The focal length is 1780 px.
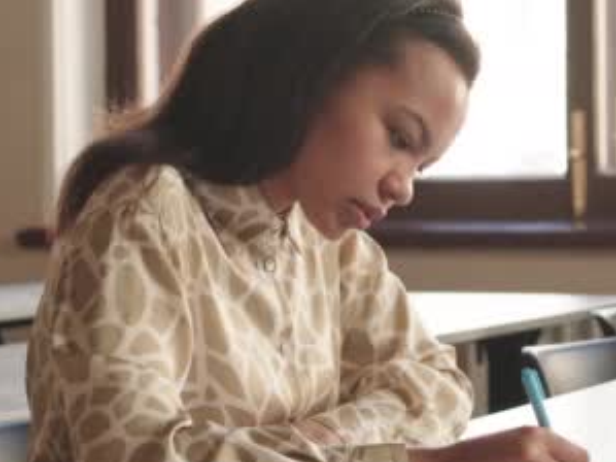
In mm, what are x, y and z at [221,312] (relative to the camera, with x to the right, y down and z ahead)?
(-76, 72, 1583)

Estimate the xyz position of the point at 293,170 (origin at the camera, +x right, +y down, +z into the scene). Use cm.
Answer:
(-1, -5, 158)

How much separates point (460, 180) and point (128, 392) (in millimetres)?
4267

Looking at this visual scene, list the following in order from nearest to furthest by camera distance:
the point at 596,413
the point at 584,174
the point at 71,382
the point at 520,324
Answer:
the point at 71,382 → the point at 596,413 → the point at 520,324 → the point at 584,174

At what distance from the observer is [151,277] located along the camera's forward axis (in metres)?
1.49

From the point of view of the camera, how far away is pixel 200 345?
5.20 ft

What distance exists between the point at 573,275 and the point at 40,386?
152 inches

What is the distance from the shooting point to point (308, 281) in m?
1.75

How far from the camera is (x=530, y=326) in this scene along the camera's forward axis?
12.9 ft

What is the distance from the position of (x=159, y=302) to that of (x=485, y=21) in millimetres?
4188

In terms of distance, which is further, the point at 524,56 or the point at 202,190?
the point at 524,56

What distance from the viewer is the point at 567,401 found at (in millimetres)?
2237

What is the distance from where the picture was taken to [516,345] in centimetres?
414

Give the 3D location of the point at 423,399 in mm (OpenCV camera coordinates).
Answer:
(115, 168, 1776)

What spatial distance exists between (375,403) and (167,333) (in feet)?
1.07

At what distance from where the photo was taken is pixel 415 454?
4.82 ft

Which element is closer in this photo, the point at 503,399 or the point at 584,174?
the point at 503,399

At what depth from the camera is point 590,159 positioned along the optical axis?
538cm

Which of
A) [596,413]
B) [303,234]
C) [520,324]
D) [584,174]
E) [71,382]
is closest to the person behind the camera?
[71,382]

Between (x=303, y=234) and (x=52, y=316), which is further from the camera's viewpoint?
(x=303, y=234)

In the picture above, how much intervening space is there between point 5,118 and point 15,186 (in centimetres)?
24

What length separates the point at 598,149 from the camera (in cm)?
538

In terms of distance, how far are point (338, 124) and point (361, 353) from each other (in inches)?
14.5
